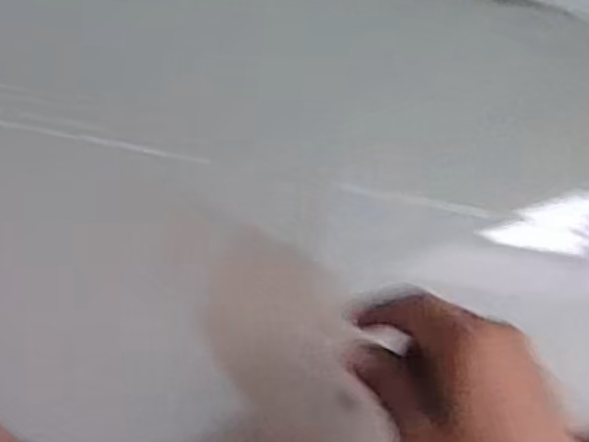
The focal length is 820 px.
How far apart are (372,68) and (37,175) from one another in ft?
0.904

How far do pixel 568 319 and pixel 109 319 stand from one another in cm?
32.3

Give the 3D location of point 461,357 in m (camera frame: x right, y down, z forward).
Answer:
(0.079, 0.064, 0.382)

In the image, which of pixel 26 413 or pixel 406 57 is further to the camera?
pixel 406 57

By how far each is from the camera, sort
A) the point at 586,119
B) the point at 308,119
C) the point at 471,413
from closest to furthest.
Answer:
the point at 471,413
the point at 586,119
the point at 308,119

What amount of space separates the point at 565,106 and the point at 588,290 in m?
0.140

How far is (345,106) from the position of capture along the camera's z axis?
667 mm

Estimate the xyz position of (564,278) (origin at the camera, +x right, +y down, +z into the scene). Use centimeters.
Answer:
(20.0, 4.3, 59.9)

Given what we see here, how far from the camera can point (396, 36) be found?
65.2cm

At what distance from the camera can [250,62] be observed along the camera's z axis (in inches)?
25.80

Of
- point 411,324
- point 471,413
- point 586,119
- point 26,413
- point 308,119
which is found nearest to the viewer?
point 471,413

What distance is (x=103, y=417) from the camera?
514 mm

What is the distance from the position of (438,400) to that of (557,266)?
0.854ft

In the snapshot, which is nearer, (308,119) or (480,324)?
(480,324)

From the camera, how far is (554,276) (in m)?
0.605

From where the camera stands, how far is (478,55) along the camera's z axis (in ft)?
2.092

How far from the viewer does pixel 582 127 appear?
60.9 cm

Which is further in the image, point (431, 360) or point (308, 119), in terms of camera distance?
point (308, 119)

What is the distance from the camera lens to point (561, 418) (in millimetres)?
371

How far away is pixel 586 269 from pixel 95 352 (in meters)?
0.348

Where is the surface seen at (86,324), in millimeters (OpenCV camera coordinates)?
(-132, 66, 530)

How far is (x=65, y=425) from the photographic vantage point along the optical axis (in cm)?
51.5

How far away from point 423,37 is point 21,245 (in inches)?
13.32
